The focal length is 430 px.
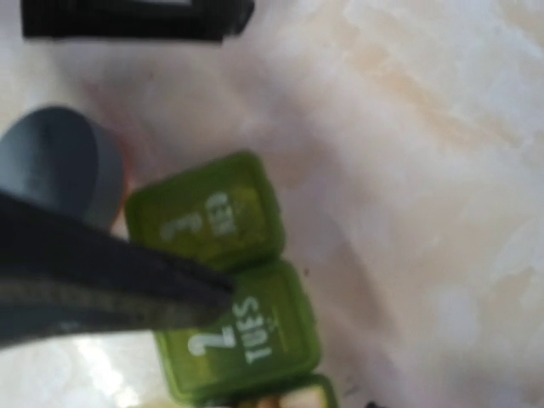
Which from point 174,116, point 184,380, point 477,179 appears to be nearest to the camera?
point 184,380

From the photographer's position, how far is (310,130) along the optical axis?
13.7cm

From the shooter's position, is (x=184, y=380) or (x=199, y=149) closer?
(x=184, y=380)

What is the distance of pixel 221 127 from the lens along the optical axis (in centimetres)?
14.4

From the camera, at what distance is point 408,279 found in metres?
0.122

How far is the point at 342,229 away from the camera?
0.129m

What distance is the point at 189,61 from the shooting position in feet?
0.497

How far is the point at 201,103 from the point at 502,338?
12.2 centimetres

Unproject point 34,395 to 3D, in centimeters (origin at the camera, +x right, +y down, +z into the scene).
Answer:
(-8.3, 6.8, 13.6)

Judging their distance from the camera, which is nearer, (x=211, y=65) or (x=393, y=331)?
(x=393, y=331)

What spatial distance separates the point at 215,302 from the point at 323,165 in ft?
0.237

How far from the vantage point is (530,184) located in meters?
0.121

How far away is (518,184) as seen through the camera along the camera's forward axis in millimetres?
121

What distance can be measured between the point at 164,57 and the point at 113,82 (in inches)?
0.86

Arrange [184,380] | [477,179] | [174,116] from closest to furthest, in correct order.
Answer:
1. [184,380]
2. [477,179]
3. [174,116]

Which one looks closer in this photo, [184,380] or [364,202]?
[184,380]

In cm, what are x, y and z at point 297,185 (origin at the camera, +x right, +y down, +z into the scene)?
(0.9, -0.6, 13.4)

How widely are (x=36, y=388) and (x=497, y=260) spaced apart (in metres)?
0.159

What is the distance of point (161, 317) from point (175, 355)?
0.035 metres

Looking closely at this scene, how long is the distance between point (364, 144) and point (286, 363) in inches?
2.77

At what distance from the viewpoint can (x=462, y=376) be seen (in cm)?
11.3

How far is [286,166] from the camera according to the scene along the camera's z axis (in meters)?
0.136

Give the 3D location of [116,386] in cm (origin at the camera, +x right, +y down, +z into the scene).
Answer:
(-5.0, 6.0, 13.2)
